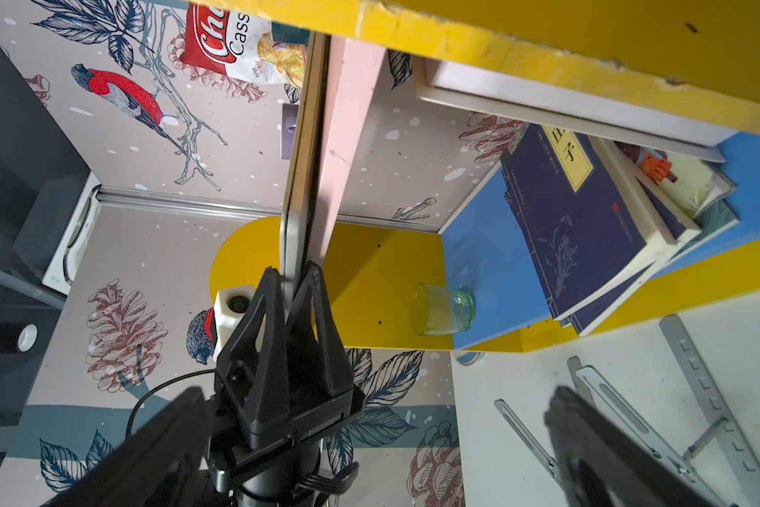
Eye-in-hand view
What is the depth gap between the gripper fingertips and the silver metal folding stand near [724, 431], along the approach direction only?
14.2 centimetres
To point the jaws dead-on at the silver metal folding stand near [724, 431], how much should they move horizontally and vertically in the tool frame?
Right by 33.1 centimetres; down by 23.2 centimetres
